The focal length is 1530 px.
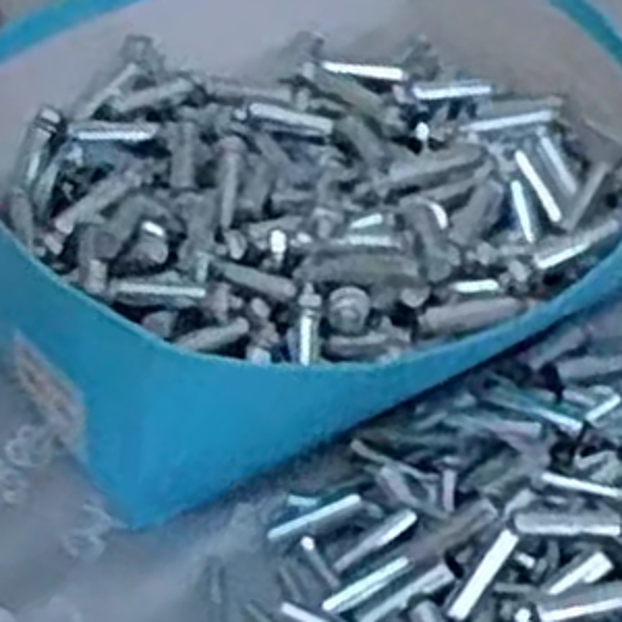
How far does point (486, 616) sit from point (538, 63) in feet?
1.116

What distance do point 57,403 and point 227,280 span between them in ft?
0.275

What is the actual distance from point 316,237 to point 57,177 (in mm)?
147

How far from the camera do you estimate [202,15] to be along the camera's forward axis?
753mm

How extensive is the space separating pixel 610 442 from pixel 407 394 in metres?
0.083

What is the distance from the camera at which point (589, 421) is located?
0.615 m

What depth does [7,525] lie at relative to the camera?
0.599 metres

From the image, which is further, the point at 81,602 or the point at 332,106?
the point at 332,106

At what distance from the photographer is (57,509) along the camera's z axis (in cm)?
60.6

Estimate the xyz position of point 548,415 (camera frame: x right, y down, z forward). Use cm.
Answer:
(9.4, 4.2, 61.7)

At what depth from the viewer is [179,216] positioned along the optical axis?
2.136 ft

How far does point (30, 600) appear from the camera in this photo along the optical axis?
57.3 cm

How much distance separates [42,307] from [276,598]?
0.142 meters

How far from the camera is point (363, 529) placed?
1.933ft

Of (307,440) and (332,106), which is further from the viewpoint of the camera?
(332,106)

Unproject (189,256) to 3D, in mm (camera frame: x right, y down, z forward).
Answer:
(-49, -22, 623)

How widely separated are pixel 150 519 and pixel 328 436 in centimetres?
7.9

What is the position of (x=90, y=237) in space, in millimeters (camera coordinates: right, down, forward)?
(-90, -30, 627)

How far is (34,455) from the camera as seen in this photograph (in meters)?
0.625

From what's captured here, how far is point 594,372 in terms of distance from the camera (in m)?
0.642
